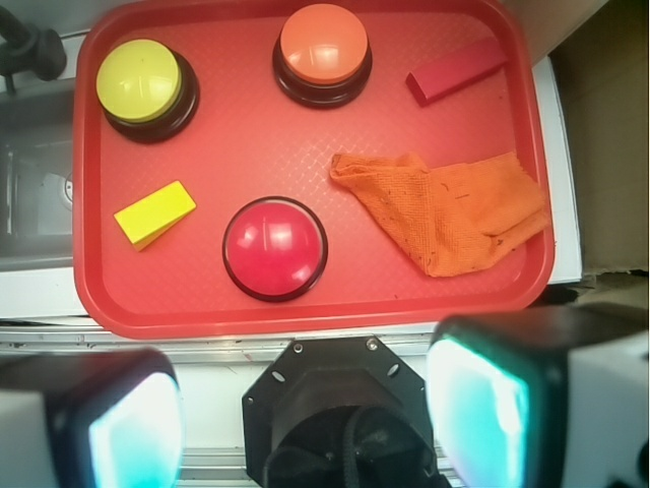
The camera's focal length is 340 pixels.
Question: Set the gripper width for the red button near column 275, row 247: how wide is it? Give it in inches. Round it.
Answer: Around 3 inches.

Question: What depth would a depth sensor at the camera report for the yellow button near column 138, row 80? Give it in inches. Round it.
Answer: Around 10 inches.

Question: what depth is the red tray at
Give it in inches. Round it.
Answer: Around 12 inches.

